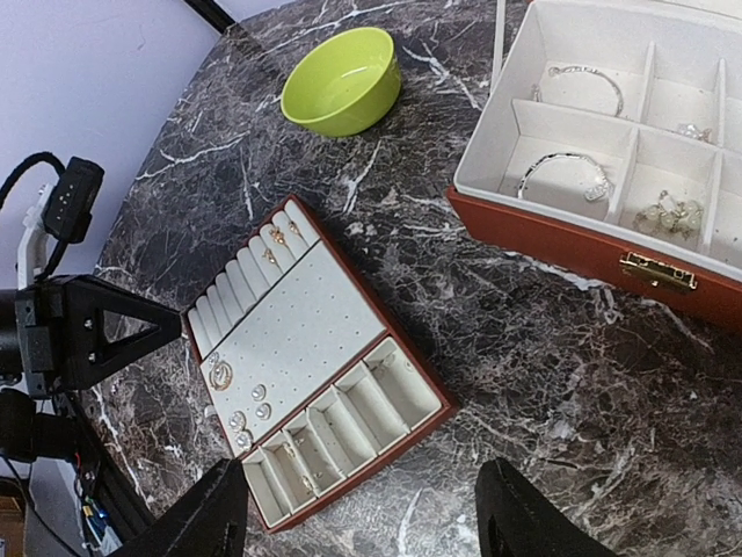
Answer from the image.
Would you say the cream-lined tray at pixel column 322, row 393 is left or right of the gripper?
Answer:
Left.
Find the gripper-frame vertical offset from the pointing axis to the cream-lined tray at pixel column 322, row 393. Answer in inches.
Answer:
Down: 3.3 in.
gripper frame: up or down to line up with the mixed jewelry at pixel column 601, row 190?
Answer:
Up.
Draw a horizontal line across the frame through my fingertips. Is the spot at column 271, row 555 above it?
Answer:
No.
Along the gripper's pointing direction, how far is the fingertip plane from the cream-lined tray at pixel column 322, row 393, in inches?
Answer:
5.0 in.
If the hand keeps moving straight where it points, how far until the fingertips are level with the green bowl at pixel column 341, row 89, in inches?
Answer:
13.4 in.
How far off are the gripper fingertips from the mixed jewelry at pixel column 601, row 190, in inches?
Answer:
8.5 in.
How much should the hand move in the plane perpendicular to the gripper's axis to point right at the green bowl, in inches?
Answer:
Left: 0.8 in and up: 3.9 in.
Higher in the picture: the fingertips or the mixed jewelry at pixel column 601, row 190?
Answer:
The mixed jewelry at pixel column 601, row 190.
